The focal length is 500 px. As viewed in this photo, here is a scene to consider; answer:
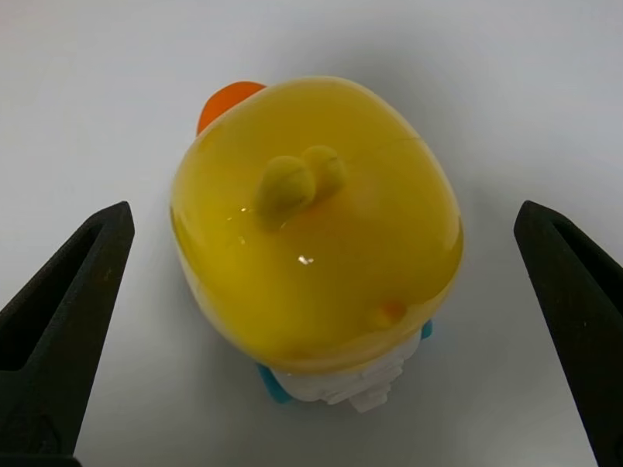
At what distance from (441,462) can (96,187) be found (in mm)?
167

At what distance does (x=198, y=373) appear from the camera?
0.606ft

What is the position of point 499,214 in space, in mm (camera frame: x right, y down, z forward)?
(72, -7, 198)

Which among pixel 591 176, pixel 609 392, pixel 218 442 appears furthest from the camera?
pixel 591 176

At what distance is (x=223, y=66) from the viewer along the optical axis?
0.690 ft

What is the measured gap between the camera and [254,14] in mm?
216

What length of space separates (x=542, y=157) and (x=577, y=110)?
25 mm

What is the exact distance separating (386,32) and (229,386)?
0.512ft

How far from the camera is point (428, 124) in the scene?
0.205 metres

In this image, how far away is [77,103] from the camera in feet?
0.680

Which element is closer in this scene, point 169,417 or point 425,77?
point 169,417

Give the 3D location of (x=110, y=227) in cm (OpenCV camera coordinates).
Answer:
(-4.3, -0.1, 10.4)

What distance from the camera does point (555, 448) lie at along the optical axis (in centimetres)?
17.9

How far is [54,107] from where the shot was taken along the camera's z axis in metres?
0.207

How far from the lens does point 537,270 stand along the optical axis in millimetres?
111

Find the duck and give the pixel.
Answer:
[314,228]

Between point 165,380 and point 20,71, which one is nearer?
point 165,380
